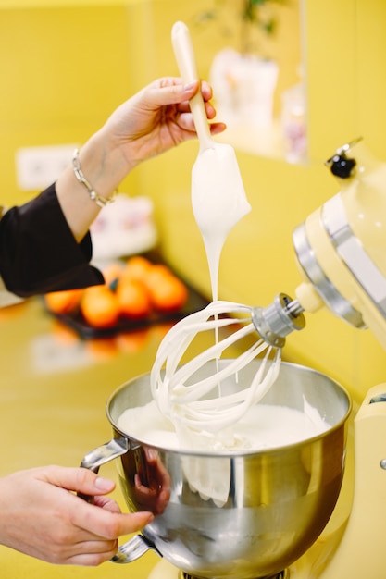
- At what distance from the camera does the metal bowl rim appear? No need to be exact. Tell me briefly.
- 1.0 m from the camera.
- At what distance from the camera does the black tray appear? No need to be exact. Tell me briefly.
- 1.9 m from the camera.
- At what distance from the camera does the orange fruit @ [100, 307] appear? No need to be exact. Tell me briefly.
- 1.9 m from the camera.
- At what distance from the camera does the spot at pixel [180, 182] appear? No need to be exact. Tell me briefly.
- 2.1 m from the camera.
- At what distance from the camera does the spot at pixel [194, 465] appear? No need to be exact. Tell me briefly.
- 1.1 m from the camera.
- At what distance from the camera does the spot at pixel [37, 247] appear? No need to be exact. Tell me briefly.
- 1.6 m from the camera.
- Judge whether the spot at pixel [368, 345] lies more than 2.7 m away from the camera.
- no
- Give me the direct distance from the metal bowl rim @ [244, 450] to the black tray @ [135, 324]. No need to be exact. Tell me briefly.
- They're about 0.9 m apart.
